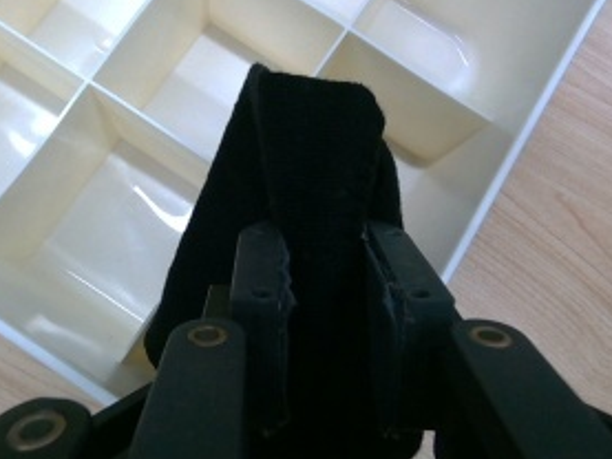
In terms of distance to the camera, which is greater: point (x=427, y=20) or point (x=54, y=146)?

point (x=427, y=20)

Can you tell how far point (x=144, y=188) is from the camera, in centimetres? Just the number.

18.8

How far is point (x=557, y=142) from me, looking through this camera, in centimetres? Just the number.

22.2

Checking: how far is point (x=478, y=29) from my camera right now, in centimetres? Just the number.

21.1

Tell me how far into the scene point (x=454, y=252) sits, measured from the camera. I need it in centimetres. Just the number.

12.3

